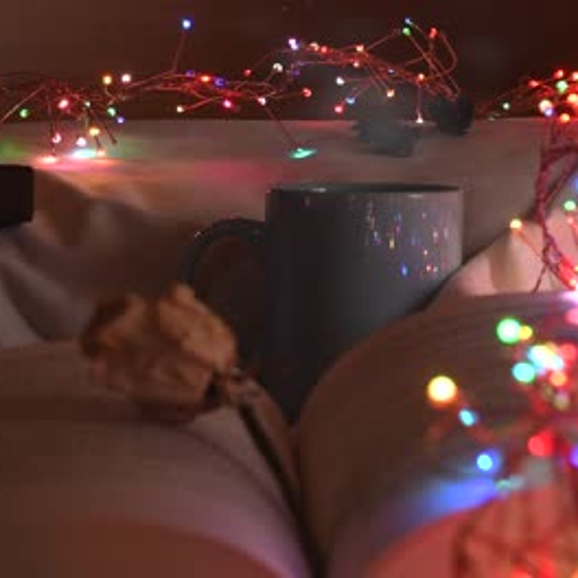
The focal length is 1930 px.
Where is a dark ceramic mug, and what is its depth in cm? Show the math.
Location: (340, 268)
Edges: (259, 347), (460, 187)
Size in the image = √((460 - 259)² + (347 - 187)²) = 257 px
Actual size ≈ 11.1 cm
Distance = focal length · actual size / size in the image = 1930 · 11.1 / 257 = 83.4 cm
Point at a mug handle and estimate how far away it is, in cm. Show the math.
Location: (213, 237)
Edges: (220, 222), (241, 360)
Size in the image = √((241 - 220)² + (360 - 222)²) = 140 px
Actual size ≈ 6.4 cm
Distance = focal length · actual size / size in the image = 1930 · 6.4 / 140 = 88.2 cm
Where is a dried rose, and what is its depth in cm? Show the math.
Location: (163, 351)
Edges: (86, 329), (233, 373)
Size in the image = √((233 - 86)² + (373 - 329)²) = 153 px
Actual size ≈ 5.0 cm
Distance = focal length · actual size / size in the image = 1930 · 5.0 / 153 = 63.1 cm
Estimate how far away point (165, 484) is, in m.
0.63
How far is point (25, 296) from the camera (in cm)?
93.3
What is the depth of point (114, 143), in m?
1.08
